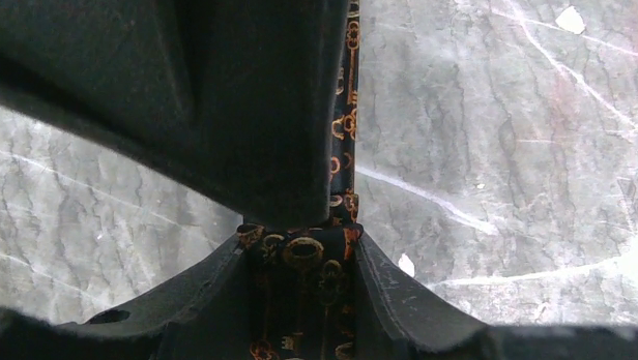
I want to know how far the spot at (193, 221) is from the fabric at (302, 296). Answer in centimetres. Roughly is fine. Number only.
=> 5
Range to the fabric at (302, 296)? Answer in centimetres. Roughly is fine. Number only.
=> 13
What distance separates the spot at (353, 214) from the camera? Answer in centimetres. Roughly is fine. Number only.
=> 15
